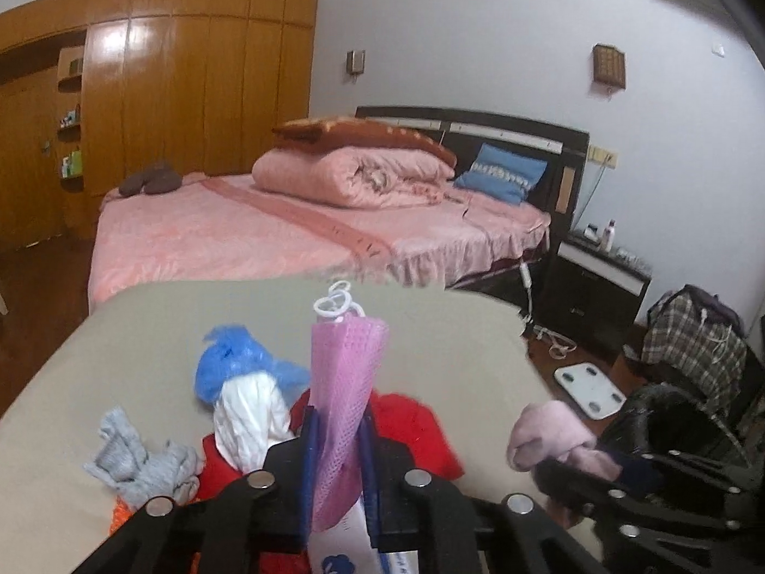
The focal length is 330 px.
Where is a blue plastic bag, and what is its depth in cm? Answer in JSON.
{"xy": [234, 361], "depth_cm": 25.0}
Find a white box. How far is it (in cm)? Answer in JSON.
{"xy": [342, 567], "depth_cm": 11.4}
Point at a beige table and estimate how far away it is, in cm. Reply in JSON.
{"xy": [446, 339], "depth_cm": 36.8}
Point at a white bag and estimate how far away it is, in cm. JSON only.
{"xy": [250, 415], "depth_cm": 15.6}
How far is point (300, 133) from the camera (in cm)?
105.6
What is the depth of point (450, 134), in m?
1.824
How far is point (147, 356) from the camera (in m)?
0.301
